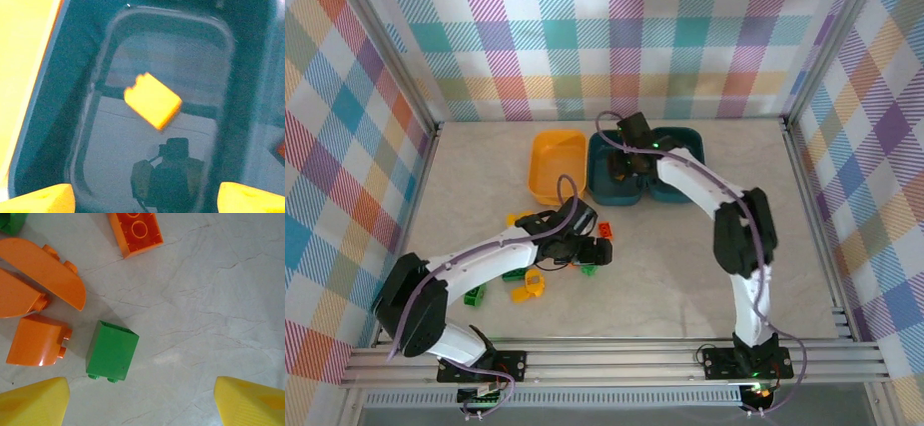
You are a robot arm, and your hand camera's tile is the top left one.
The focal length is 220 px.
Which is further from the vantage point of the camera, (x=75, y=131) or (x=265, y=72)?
(x=75, y=131)

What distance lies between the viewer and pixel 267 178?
0.641 ft

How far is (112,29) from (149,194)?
0.175 metres

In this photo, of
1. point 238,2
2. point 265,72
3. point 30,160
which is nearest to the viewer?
point 265,72

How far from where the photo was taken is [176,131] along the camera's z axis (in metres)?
0.213

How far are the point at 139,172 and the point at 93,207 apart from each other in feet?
0.180

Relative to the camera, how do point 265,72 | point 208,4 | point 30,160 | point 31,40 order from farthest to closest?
1. point 31,40
2. point 208,4
3. point 30,160
4. point 265,72

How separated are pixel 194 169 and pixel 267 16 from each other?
0.139m

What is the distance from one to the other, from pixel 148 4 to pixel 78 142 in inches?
6.36

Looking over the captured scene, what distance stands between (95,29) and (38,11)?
0.091 metres

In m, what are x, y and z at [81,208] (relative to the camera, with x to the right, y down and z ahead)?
(-0.057, 0.096, 0.201)

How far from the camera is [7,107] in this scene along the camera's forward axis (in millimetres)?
241

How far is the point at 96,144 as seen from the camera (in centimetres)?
22.1

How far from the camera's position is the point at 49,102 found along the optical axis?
181mm

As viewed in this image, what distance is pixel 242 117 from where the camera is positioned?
168mm

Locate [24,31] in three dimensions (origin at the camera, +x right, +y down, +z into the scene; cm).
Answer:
(-13.8, -8.8, 25.8)

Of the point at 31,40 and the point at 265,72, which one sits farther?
the point at 31,40

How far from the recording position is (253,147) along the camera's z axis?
14.1cm

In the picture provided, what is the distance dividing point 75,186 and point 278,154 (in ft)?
0.637

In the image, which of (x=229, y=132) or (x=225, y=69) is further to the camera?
(x=225, y=69)

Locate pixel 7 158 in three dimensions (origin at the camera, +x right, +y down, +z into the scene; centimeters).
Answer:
(-10.1, 3.9, 16.2)

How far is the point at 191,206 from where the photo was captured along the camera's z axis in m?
0.196

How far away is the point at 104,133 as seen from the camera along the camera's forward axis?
0.222 m
